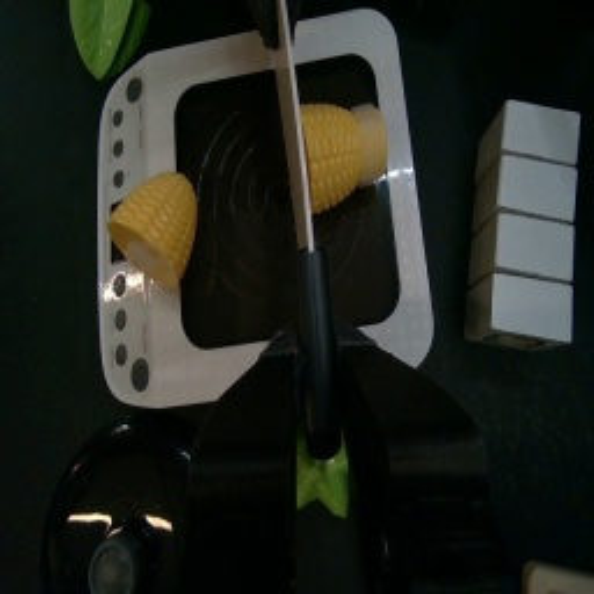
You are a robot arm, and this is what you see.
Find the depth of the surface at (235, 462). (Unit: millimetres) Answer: Estimated at 71 millimetres.
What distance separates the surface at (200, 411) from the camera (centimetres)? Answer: About 19.7 centimetres from the camera.
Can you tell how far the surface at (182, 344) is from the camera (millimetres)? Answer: Close to 186 millimetres.
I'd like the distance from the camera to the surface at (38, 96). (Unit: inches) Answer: Roughly 9.4 inches from the viewpoint.
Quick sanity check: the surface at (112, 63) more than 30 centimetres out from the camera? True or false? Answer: false
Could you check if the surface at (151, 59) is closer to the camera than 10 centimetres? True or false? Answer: false
